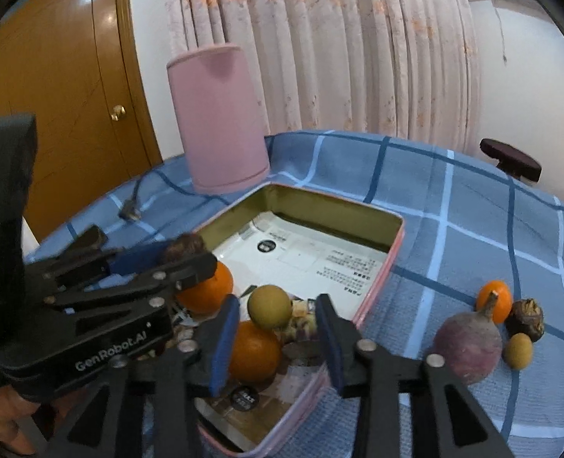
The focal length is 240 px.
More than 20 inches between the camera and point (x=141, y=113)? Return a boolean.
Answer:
true
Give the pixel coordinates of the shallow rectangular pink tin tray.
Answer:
(x=379, y=282)
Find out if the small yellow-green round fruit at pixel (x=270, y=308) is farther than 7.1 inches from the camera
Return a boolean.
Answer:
false
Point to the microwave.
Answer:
not in frame
